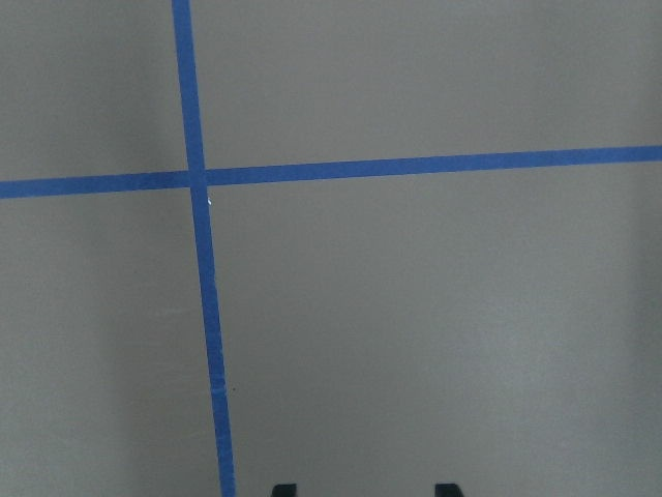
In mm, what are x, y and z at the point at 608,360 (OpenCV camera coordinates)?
(198, 79, 341)

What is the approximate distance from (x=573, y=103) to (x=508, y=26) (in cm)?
6.5

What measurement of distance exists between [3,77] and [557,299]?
37.2 cm

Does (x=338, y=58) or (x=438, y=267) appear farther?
(x=438, y=267)

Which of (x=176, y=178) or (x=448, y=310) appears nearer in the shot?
(x=176, y=178)

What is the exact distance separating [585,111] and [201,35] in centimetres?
24.5

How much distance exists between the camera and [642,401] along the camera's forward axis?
35.0cm

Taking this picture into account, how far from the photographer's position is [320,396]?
1.066 ft

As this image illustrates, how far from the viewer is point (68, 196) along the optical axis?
0.945ft

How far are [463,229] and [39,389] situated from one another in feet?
0.959

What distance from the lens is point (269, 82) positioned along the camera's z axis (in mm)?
288

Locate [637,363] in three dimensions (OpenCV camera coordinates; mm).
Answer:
(221, 82, 344)

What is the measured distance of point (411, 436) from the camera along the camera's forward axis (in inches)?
13.25

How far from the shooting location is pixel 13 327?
0.298 metres

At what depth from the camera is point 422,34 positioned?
29.2 cm

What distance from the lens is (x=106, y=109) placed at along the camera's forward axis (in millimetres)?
282

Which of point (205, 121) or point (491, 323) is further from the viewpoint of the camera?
point (491, 323)

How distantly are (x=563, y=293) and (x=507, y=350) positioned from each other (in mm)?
55

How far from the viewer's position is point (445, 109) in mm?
301

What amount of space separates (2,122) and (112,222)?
0.270 feet

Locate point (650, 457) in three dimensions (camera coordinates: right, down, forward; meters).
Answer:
(0.240, 0.155, 0.358)
